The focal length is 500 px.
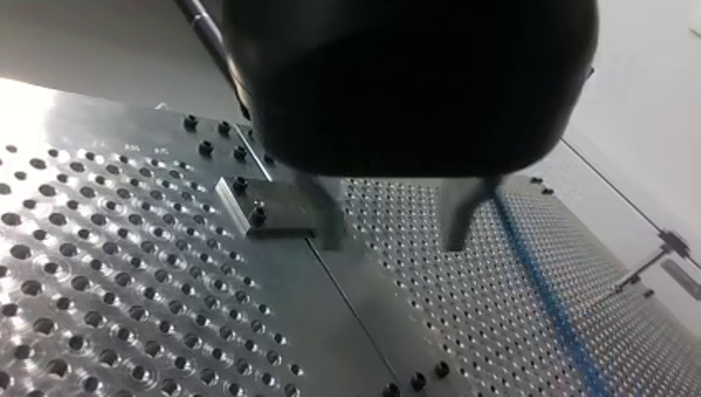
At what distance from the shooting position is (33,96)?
302 mm

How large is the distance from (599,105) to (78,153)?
1.356 metres

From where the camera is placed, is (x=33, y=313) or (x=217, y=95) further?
(x=217, y=95)

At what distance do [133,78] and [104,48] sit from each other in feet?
0.128

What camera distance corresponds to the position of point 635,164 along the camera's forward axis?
128.1 cm

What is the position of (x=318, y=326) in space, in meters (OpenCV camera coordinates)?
(-0.023, 0.068, 0.305)

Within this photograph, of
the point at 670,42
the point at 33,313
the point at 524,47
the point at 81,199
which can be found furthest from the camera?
the point at 670,42

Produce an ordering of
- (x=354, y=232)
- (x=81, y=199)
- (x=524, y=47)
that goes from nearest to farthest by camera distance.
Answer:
(x=524, y=47) < (x=81, y=199) < (x=354, y=232)

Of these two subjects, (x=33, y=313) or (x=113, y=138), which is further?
(x=113, y=138)

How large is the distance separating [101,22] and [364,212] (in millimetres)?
296

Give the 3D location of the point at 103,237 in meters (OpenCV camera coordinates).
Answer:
(-0.129, 0.012, 0.257)

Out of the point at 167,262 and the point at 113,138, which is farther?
the point at 113,138

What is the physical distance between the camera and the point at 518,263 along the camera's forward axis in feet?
1.894

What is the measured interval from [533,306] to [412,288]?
18.4 cm

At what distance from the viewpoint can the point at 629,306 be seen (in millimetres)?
719

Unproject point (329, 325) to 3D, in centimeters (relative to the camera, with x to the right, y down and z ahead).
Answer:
(-1.6, 6.9, 31.2)

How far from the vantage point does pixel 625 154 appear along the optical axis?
1.298 meters

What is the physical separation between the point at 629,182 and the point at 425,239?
1023 millimetres

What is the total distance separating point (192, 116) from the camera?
15.08 inches

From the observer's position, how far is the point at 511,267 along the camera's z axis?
56.2cm

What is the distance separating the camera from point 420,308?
38.7cm

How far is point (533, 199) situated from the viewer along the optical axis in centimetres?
83.1

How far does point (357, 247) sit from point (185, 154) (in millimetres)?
146
